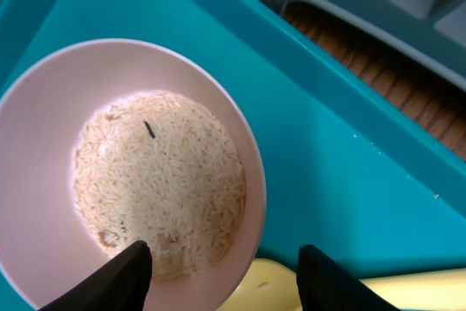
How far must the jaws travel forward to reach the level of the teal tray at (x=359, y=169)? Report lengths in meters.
0.056 m.
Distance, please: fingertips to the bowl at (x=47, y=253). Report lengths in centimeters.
10.3 cm.
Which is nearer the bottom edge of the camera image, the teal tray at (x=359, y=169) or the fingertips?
The fingertips.
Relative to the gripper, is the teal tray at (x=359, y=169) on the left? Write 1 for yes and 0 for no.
0
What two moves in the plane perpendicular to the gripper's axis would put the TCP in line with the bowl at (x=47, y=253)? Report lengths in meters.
Left: 0.091 m, down: 0.035 m.
